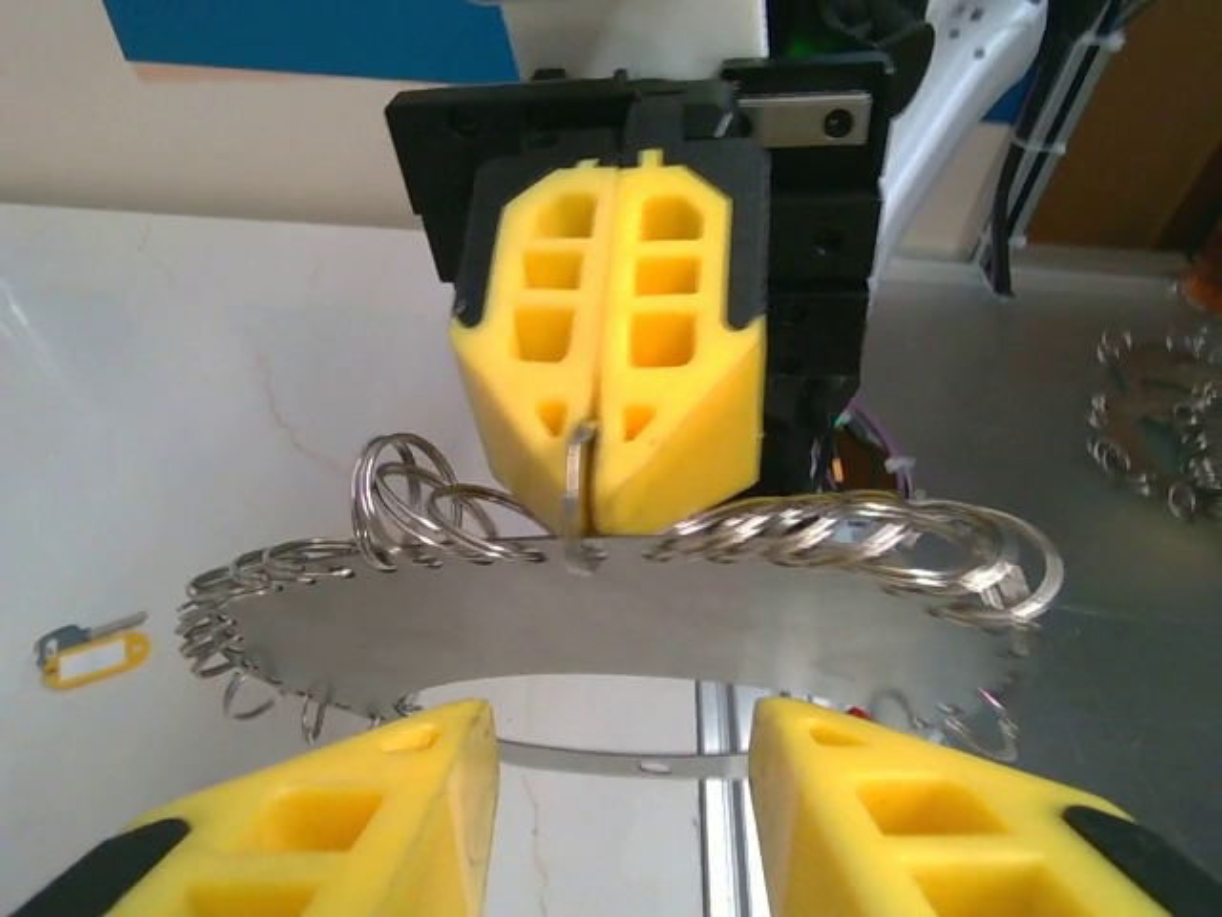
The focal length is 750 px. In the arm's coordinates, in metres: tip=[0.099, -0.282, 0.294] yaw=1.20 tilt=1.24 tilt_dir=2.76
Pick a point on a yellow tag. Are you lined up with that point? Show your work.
Yellow tag: pixel (92, 656)
Spot straight below the gripper: below the image
Offset right in the image: about -0.272 m
Offset up in the image: about 0.164 m
Image right, in the arm's axes = (cos(yaw), sin(yaw)) = (cos(1.20), sin(1.20)) = (0.362, 0.932)
Image up, in the arm's axes = (-sin(yaw), cos(yaw)) = (-0.932, 0.362)
Move = offset right * image right + offset up * image up = -0.272 * (0.362, 0.932) + 0.164 * (-0.932, 0.362) = (-0.251, -0.194) m
Goal = tip + move = (0.099, -0.282) + (-0.251, -0.194) = (-0.152, -0.476) m
Length of the move = sqrt((-0.251)^2 + (-0.194)^2) = 0.317 m
Lined up (within 0.02 m)? 0.317 >= 0.02, so no
